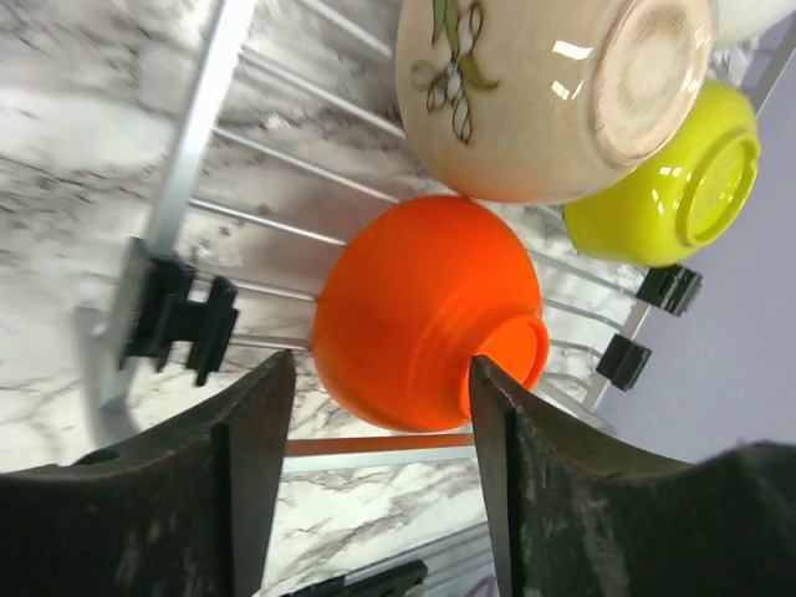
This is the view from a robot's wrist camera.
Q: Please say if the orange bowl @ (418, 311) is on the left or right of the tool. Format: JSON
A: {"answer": "right"}
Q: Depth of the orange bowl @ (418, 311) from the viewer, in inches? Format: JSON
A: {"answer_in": 6.6}
